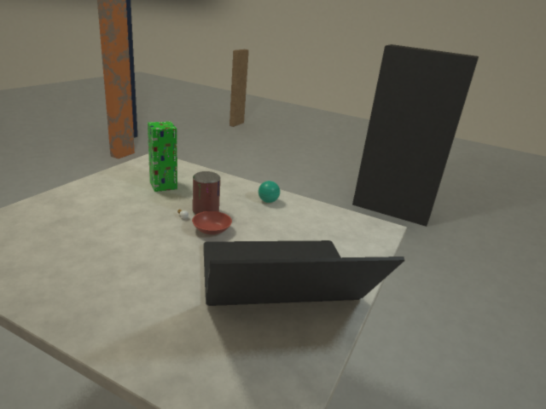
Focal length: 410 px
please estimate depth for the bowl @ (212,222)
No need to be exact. 1092 mm
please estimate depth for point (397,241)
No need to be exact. 1108 mm
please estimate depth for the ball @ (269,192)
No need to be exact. 1201 mm
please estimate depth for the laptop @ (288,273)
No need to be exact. 696 mm
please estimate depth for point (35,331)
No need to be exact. 709 mm
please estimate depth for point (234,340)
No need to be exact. 734 mm
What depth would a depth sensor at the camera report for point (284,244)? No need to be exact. 1014 mm
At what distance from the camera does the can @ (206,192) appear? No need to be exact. 1085 mm
